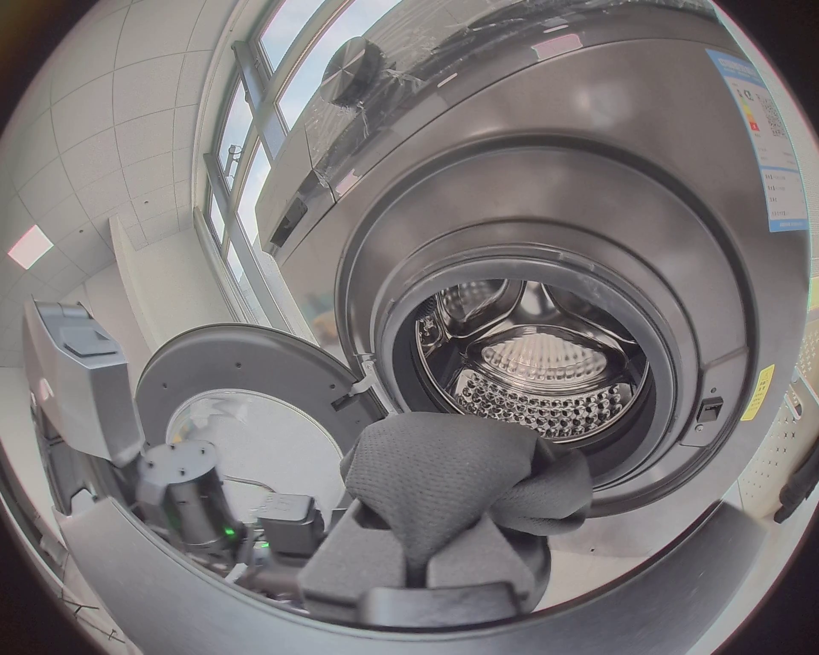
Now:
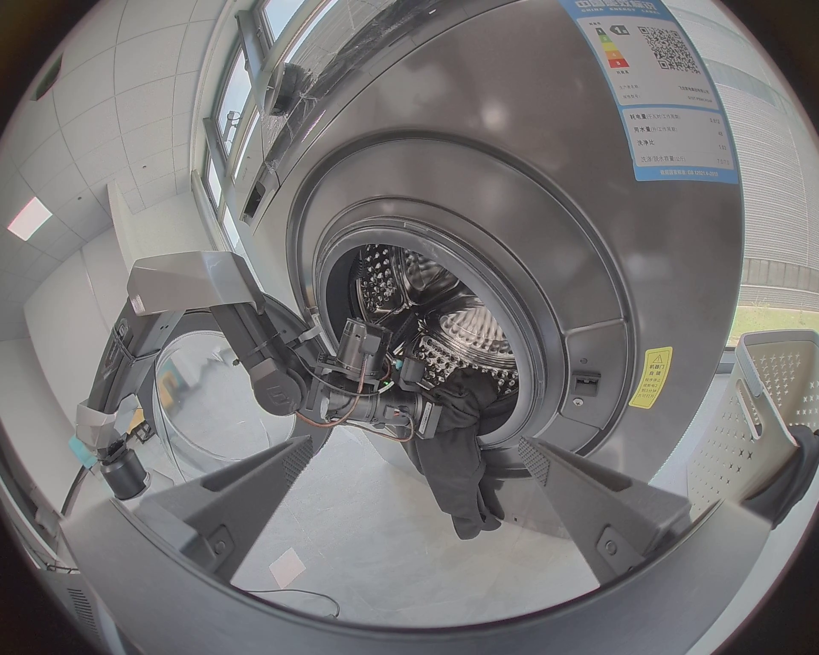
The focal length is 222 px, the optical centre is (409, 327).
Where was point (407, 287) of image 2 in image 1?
[445, 319]
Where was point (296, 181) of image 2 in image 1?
[367, 192]
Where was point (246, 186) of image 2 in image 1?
[276, 205]
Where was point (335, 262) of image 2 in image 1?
[420, 299]
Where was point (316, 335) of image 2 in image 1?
[369, 388]
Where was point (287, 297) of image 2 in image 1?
[327, 341]
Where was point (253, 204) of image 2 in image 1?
[283, 230]
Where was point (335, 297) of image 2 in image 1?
[400, 341]
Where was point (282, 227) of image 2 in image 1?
[331, 255]
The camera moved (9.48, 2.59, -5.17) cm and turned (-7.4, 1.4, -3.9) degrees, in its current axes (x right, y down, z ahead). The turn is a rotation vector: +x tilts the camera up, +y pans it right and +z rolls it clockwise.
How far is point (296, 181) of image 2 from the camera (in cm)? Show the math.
Match in image 1: (367, 192)
Lens distortion: too large to triangulate
Estimated depth ~ 20.3 cm
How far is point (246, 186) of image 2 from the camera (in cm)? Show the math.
Match in image 1: (276, 205)
Lens distortion: too large to triangulate
Estimated depth ~ 26.5 cm
